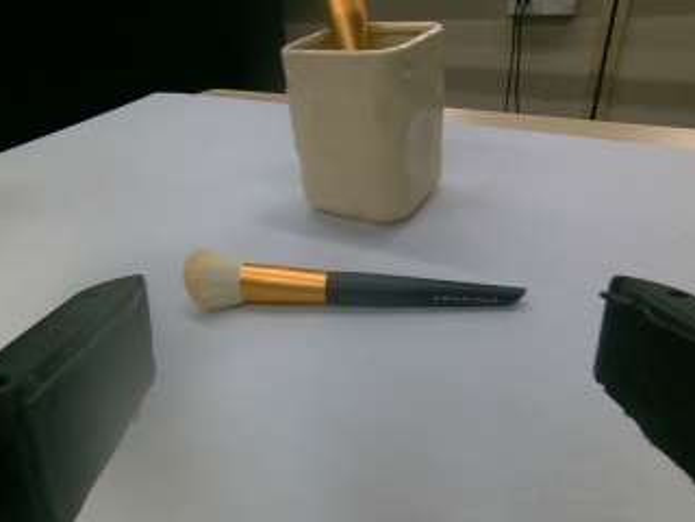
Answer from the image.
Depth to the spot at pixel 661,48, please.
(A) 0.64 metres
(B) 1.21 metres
B
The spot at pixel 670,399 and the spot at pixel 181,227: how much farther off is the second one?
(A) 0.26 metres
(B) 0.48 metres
A
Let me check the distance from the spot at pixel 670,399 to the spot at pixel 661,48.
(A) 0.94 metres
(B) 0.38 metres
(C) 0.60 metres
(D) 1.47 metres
D
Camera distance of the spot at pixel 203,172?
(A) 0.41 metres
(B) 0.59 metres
A
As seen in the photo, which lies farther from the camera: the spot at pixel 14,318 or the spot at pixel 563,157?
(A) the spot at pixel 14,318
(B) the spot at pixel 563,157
B
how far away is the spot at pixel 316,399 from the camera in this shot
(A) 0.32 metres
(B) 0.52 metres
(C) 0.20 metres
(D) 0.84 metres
C
